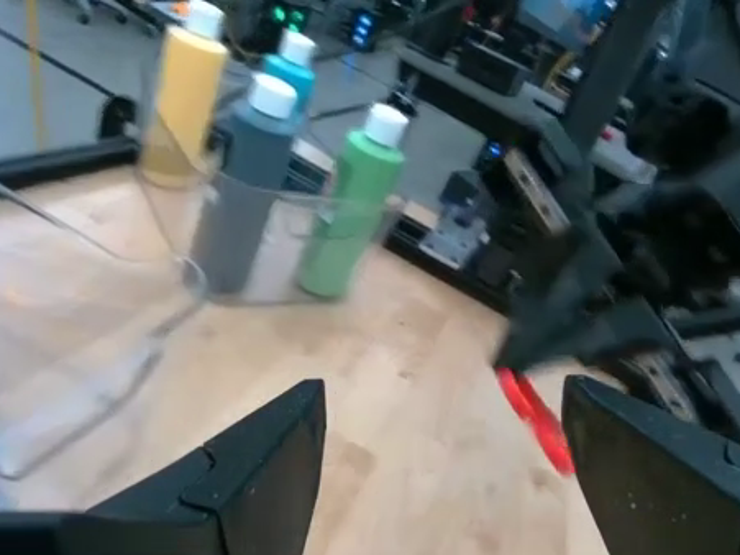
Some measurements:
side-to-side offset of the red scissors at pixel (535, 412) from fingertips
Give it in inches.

2.1 in right

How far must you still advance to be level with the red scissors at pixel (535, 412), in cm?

10.6 cm

